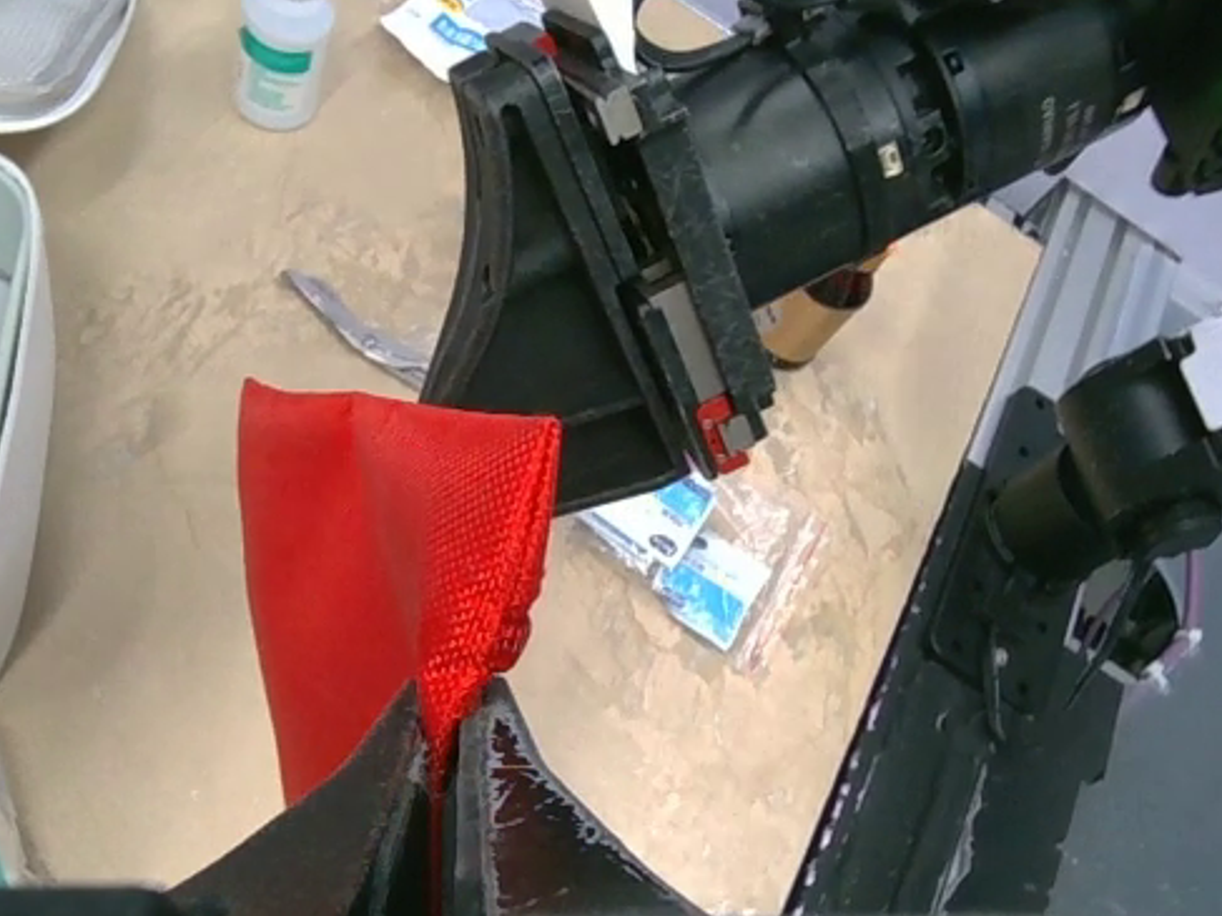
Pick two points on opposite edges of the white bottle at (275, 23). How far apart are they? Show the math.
Actual size ≈ 4.2 cm
Edges: (243, 22), (331, 27)
Size in pixels = √((331 − 243)² + (27 − 22)²) = 88 px
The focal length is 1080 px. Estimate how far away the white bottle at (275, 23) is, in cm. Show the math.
Depth = focal length × actual size / size in pixels = 1080 × 4.2 / 88 = 51.5 cm
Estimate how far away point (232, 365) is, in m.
0.51
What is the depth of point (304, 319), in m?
0.53
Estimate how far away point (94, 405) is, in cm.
47.9
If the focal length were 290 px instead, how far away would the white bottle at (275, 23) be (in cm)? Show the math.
Depth = focal length × actual size / size in pixels = 290 × 4.2 / 88 = 13.8 cm
